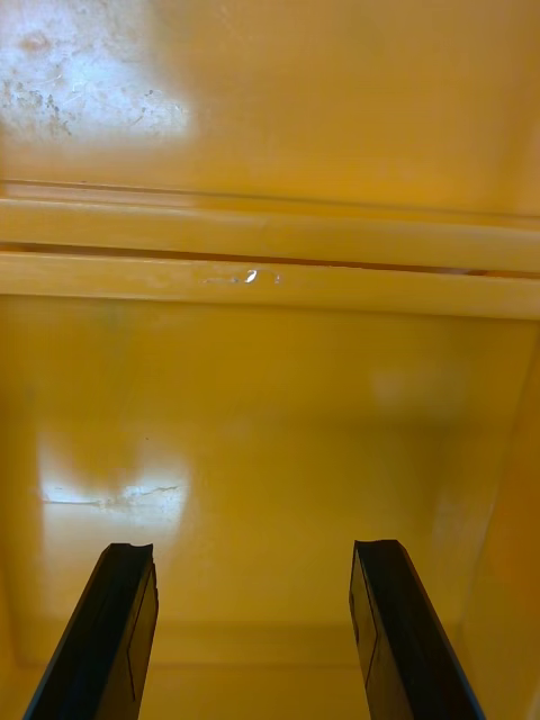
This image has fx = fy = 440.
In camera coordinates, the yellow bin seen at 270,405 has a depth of 242mm.
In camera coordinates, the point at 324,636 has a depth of 299mm.
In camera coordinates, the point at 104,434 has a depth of 246mm.
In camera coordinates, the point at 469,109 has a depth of 197mm.
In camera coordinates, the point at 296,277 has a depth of 155mm.
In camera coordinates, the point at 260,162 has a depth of 202mm.
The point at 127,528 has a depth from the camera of 267mm.
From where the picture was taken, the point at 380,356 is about 234mm away.
